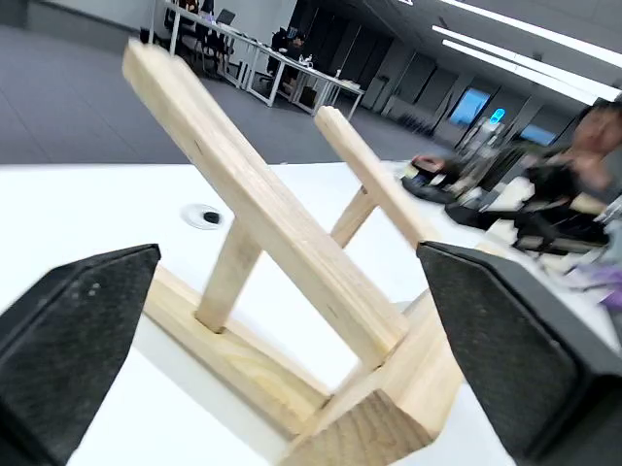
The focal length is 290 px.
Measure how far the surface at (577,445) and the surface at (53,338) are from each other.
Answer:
The distance is about 94 millimetres.
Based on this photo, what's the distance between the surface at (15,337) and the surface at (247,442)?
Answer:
190 millimetres or so.
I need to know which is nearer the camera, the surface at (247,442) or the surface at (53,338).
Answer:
The surface at (53,338), it seems.
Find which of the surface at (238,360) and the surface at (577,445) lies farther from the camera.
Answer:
Looks like the surface at (238,360).
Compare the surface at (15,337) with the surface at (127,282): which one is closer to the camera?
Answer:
the surface at (15,337)
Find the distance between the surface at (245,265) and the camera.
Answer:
Looks like 193 millimetres.
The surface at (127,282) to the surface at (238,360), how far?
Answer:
approx 166 millimetres
